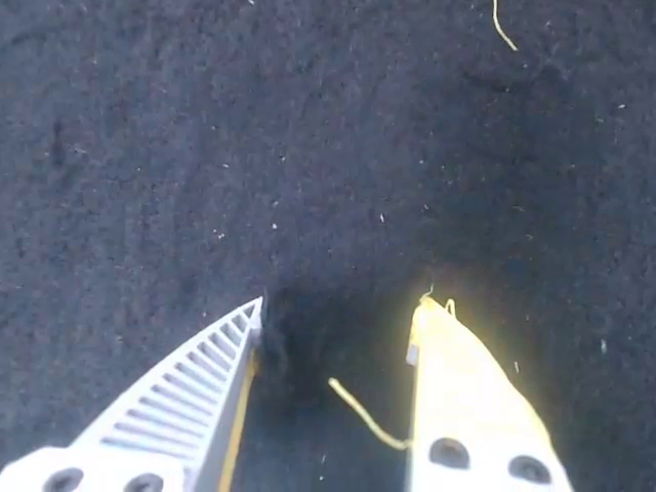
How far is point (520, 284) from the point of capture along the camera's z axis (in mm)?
144

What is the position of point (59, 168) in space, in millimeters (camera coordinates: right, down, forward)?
(-75, -21, 137)

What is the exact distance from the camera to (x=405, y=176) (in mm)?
144

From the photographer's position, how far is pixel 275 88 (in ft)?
0.469

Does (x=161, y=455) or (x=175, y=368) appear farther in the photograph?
(x=175, y=368)

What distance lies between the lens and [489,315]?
0.467ft

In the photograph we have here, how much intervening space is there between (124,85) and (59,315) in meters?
0.069

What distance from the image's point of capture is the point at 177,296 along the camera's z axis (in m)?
0.127

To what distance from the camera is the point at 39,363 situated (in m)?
0.124

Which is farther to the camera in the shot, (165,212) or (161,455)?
(165,212)

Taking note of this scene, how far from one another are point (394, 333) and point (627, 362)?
0.247 feet

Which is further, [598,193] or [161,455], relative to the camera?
[598,193]

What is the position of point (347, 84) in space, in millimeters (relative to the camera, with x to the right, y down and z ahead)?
(10, -48, 144)

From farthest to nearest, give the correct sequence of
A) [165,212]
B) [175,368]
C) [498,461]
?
[165,212]
[175,368]
[498,461]

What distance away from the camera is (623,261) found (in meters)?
0.146

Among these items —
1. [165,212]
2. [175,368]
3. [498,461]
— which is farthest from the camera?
[165,212]

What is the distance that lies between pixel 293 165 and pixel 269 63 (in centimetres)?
3.3

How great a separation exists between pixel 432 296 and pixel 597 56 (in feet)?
0.311

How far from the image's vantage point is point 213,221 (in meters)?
0.139

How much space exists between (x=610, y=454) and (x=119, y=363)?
14.6cm

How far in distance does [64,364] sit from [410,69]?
130 mm

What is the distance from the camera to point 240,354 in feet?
0.347

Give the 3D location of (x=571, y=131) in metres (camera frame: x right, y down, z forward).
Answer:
(0.081, -0.034, 0.148)
